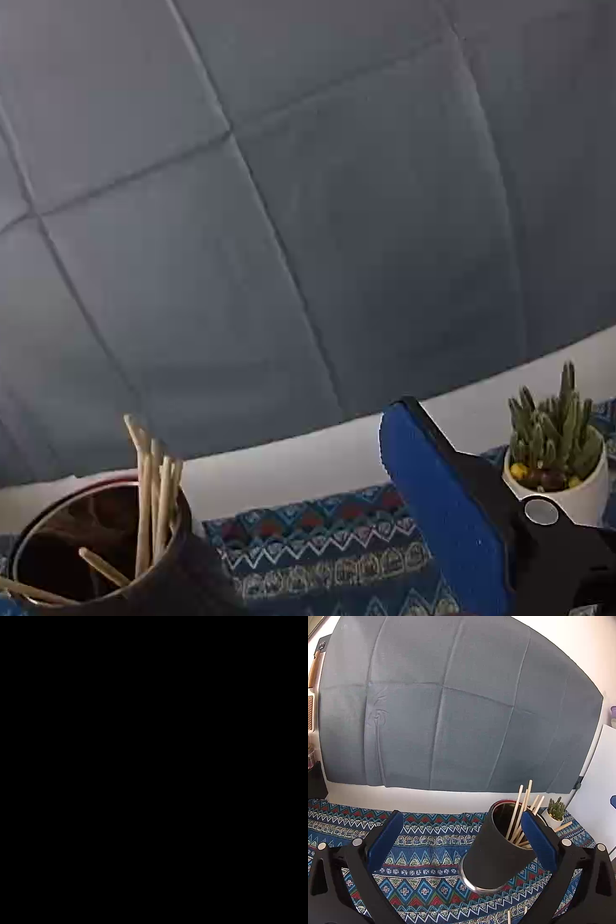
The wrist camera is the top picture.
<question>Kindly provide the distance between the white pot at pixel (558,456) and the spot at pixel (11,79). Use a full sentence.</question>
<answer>The actual distance between the white pot at pixel (558,456) and the spot at pixel (11,79) is close to 542 mm.</answer>
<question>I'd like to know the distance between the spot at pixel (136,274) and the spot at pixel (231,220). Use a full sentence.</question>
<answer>From the spot at pixel (136,274) to the spot at pixel (231,220) it is 107 mm.</answer>
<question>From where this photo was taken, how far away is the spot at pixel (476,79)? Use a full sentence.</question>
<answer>The distance from the camera to the spot at pixel (476,79) is 390 mm.</answer>
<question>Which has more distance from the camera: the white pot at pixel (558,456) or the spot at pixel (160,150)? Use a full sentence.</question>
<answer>Looking at the spot at pixel (160,150) and the white pot at pixel (558,456), the one further back is the spot at pixel (160,150).</answer>
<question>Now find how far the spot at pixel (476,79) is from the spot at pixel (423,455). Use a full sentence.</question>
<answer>The actual distance between the spot at pixel (423,455) and the spot at pixel (476,79) is close to 382 mm.</answer>
